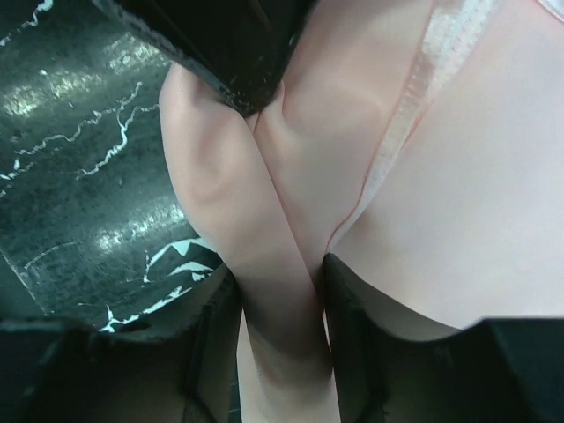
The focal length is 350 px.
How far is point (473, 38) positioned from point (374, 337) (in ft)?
0.41

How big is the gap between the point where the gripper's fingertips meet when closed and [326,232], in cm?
2.6

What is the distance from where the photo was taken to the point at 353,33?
0.413 feet

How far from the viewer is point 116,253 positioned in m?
0.14

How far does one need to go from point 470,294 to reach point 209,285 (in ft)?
0.42

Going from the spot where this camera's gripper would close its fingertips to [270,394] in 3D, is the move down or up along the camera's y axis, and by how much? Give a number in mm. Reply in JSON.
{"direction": "down", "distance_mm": 54}

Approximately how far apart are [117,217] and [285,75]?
88 mm

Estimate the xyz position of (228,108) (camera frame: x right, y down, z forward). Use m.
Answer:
(-0.019, -0.036, 0.115)

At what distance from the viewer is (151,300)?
0.15 metres

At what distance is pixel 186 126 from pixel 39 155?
66 mm

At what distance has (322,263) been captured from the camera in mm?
140

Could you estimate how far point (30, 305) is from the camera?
146mm

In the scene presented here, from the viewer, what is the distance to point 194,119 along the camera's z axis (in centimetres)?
11.3

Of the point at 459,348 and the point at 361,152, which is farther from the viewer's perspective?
the point at 361,152

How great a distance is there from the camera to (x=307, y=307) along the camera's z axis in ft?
0.41

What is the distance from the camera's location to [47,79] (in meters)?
0.12

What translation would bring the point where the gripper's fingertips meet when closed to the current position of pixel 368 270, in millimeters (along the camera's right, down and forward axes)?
(39, 6, 6)

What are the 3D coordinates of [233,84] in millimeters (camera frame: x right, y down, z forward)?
(-15, -38, 101)

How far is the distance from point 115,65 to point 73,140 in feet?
0.11

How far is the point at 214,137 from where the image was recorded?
116 millimetres

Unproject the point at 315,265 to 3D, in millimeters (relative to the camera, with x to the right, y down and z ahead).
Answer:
(11, 19, 132)

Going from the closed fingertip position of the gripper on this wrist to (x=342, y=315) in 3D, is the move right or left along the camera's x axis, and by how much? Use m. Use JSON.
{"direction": "right", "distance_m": 0.019}

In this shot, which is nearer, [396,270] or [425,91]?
[425,91]

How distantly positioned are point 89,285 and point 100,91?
80mm

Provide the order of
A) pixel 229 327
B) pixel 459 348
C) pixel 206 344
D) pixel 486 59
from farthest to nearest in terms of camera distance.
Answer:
pixel 486 59
pixel 229 327
pixel 206 344
pixel 459 348

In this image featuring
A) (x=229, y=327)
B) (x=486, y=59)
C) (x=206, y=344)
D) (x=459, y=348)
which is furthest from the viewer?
(x=486, y=59)

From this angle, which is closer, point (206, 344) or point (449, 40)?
point (206, 344)
